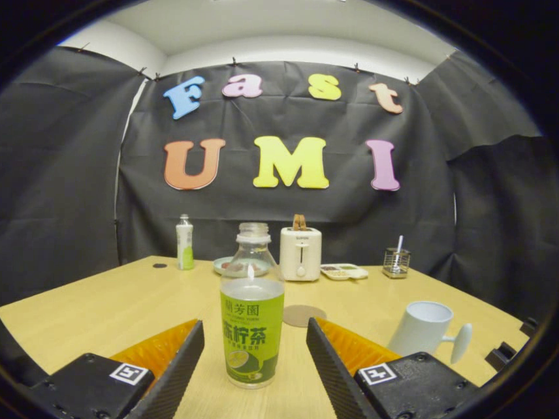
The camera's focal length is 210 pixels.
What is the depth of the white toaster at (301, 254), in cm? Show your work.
Physical size ≈ 12.1 cm
Endpoints: (279, 254), (320, 254)
Size in the image = 320 − 279 = 41 px
Distance = focal length × physical size ÷ size in the image = 210 × 12.1 ÷ 41 = 62.0 cm
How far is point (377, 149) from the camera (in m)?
0.809
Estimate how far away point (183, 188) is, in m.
0.914
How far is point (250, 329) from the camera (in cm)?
16.4
